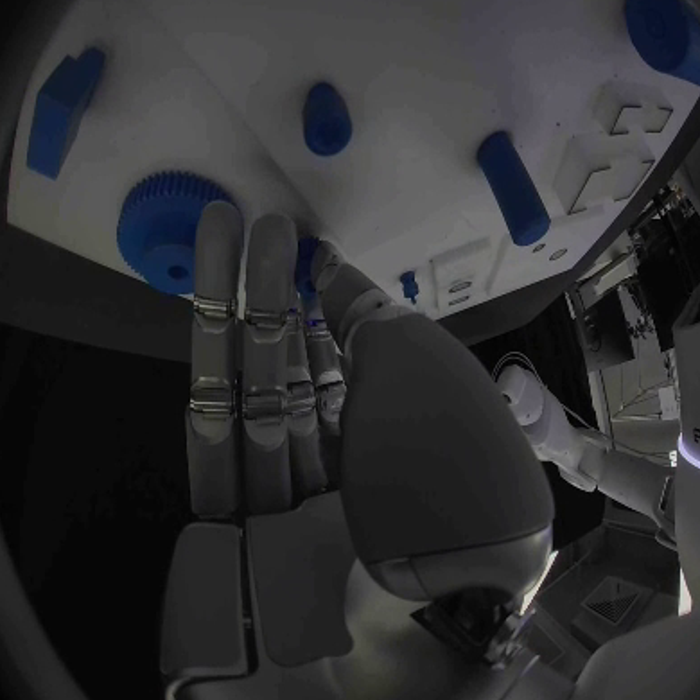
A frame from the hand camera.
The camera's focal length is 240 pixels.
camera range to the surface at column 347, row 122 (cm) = 5.2
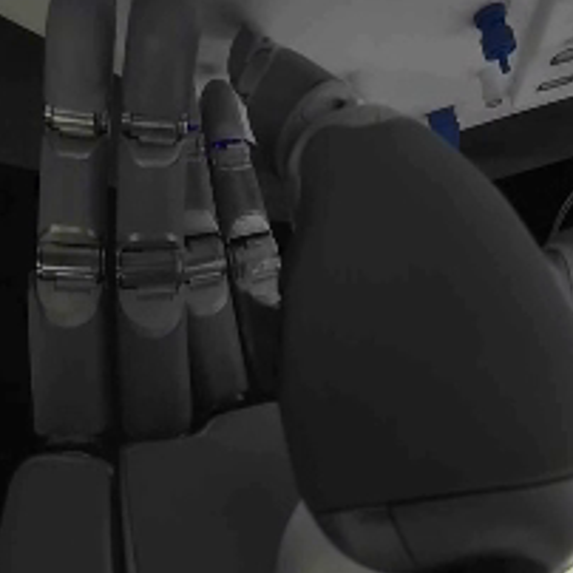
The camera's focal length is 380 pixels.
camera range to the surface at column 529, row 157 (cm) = 44.8
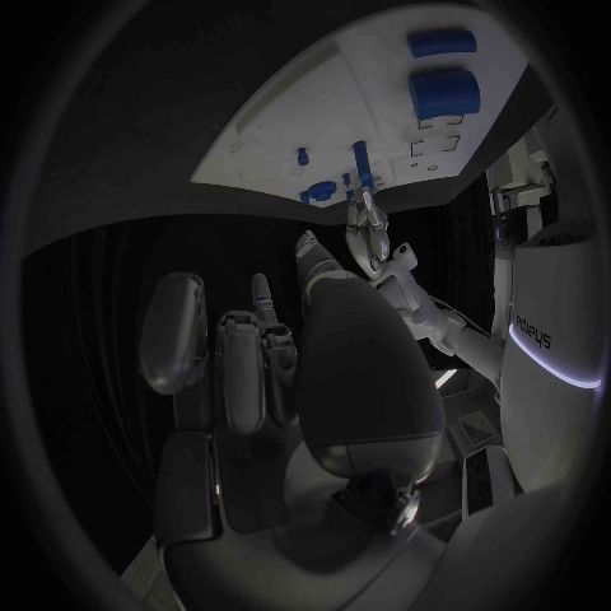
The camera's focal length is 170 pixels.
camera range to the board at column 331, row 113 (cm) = 12.0
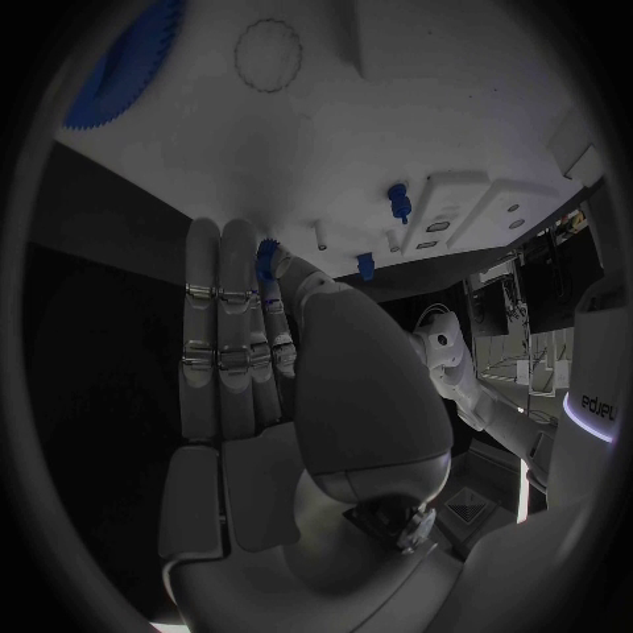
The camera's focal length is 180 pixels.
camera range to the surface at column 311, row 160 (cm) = 8.0
